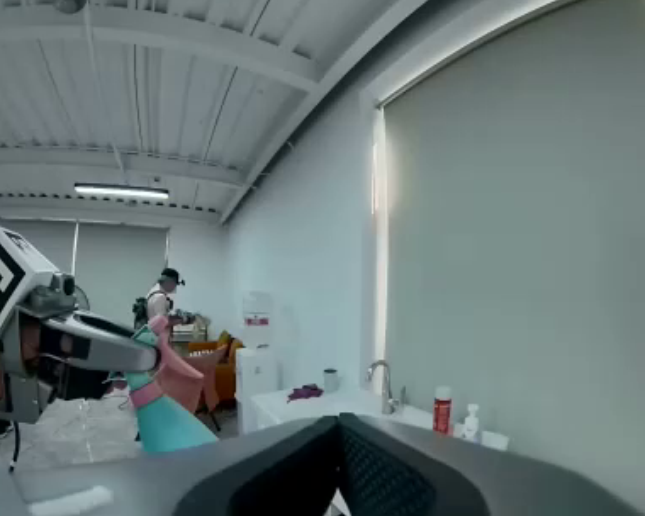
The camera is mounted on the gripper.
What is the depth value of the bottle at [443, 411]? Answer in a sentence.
Along the camera's viewing axis, the bottle at [443, 411] is 0.75 m out.
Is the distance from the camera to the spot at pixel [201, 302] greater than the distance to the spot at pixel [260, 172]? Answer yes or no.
yes
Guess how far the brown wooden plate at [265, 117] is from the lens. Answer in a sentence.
I don't see the brown wooden plate anywhere in the frame.
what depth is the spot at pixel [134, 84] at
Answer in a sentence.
The spot at pixel [134, 84] lies at roughly 1.66 m from the camera.
